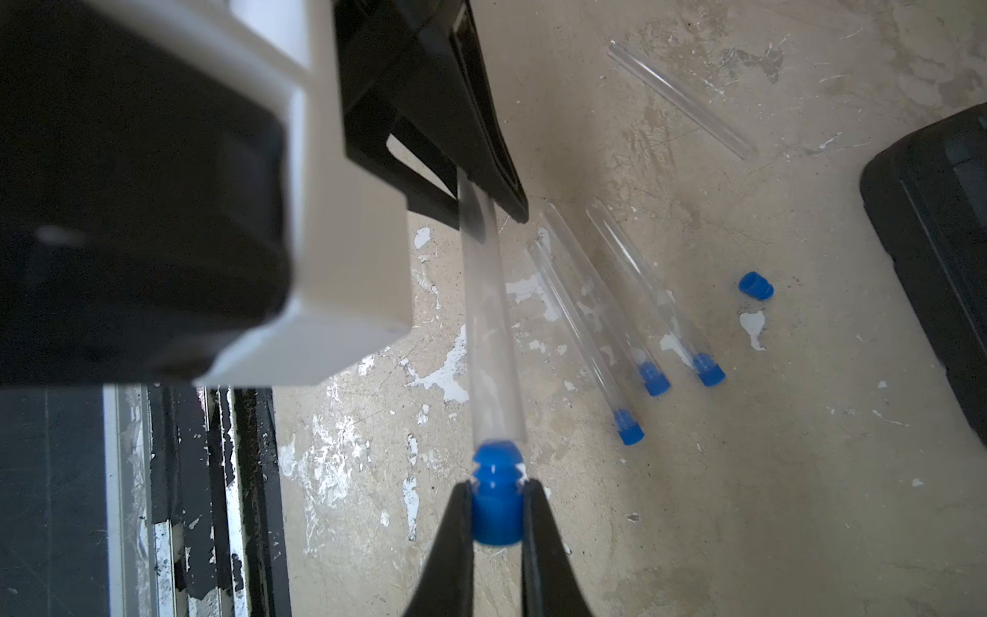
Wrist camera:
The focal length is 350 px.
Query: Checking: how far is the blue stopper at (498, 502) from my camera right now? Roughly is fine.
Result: Approximately 3 inches.
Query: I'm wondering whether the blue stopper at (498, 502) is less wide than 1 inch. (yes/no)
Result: yes
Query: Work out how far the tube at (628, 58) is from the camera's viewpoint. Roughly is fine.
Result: I'd estimate 12 inches.
